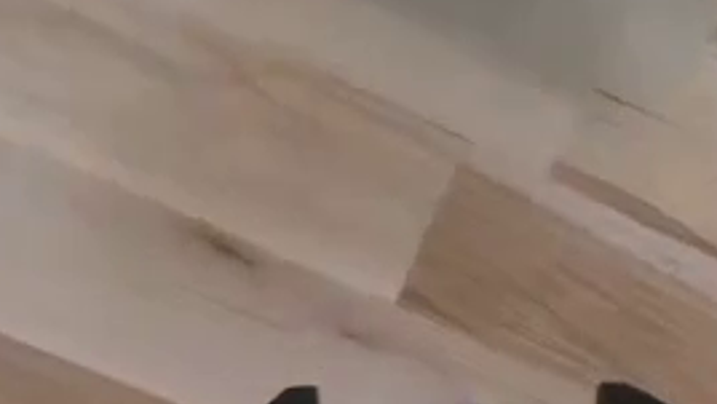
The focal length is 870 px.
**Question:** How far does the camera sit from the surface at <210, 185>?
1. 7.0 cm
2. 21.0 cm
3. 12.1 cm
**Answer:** 2

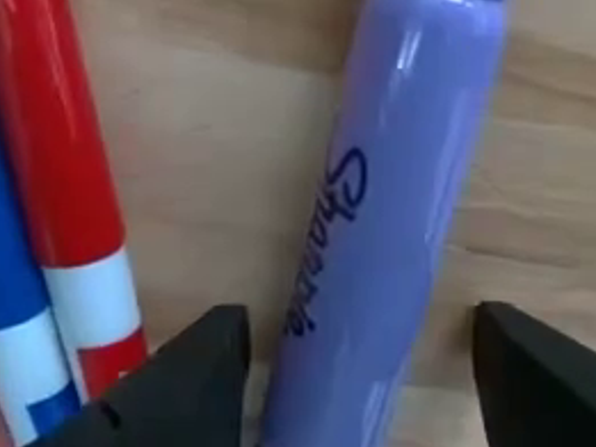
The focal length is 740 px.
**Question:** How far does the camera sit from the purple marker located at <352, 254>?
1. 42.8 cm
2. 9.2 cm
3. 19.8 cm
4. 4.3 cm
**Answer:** 2

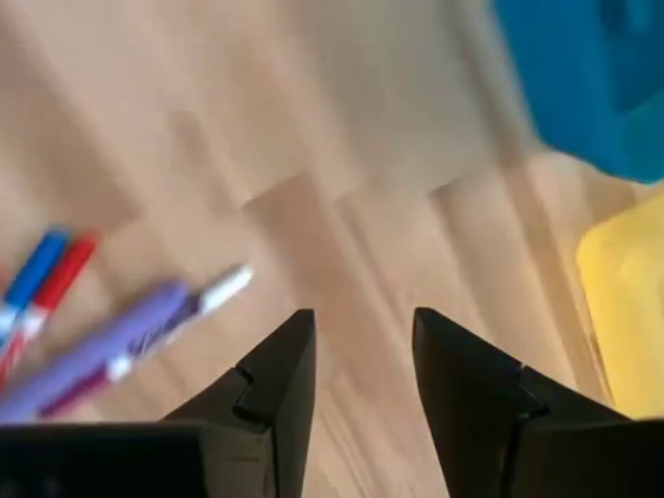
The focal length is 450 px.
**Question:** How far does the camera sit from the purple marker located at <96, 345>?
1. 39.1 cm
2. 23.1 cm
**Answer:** 2

